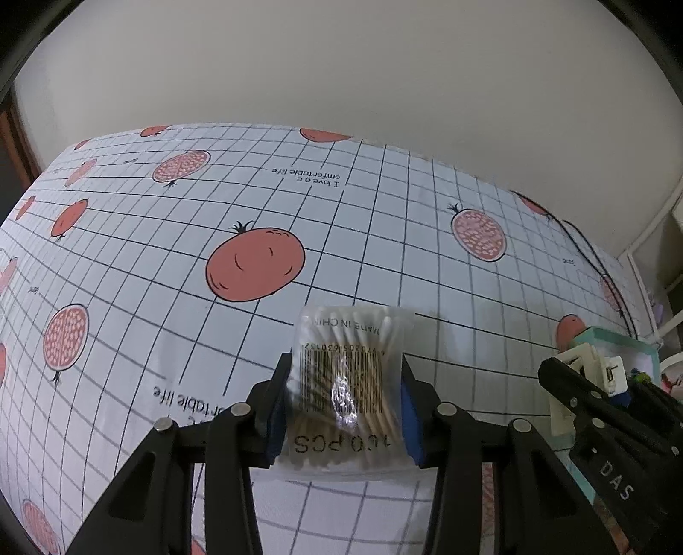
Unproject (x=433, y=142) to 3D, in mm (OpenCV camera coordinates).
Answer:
(118, -193, 280)

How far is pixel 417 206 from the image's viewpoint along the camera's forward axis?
0.736 ft

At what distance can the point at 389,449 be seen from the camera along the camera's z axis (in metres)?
0.08

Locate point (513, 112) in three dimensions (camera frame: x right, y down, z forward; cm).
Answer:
(23.5, -24.8, 23.3)

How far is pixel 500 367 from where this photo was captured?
154mm

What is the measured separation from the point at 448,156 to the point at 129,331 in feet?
1.25

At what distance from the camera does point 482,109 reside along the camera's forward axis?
9.63 inches

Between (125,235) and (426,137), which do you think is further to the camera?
(426,137)

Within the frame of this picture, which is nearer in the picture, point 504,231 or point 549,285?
point 549,285

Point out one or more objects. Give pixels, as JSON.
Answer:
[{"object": "clip", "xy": [598, 372]}]

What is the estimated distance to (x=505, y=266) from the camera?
0.665 feet

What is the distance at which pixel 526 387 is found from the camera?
14.8 cm

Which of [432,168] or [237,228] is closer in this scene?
[237,228]

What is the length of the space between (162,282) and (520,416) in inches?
10.63

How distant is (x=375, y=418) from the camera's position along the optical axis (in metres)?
0.09

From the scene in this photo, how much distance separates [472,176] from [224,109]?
1.154 ft

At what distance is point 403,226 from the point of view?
0.21 metres

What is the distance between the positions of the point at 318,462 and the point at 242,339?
0.297ft
